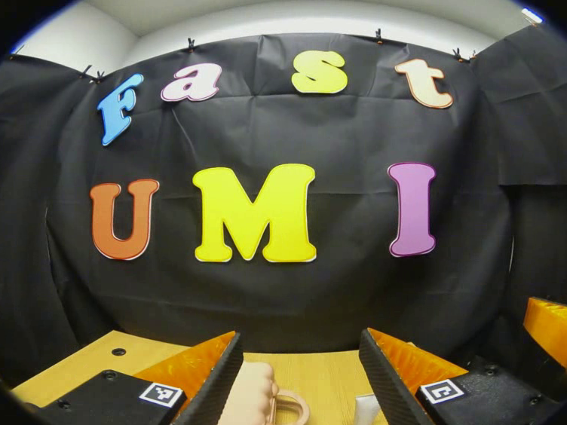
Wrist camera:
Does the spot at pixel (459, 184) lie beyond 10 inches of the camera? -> Yes
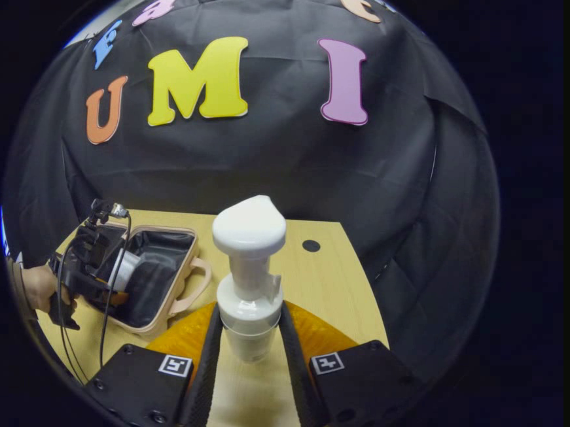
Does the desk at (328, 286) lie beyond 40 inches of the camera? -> No
